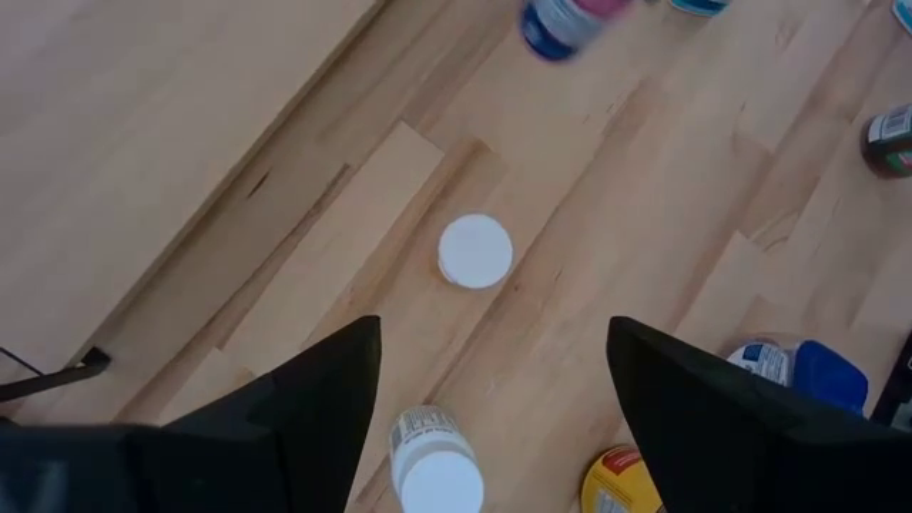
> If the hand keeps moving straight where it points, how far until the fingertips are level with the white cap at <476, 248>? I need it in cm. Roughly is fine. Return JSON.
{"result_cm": 17}
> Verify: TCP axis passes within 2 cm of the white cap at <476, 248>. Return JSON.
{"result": false}
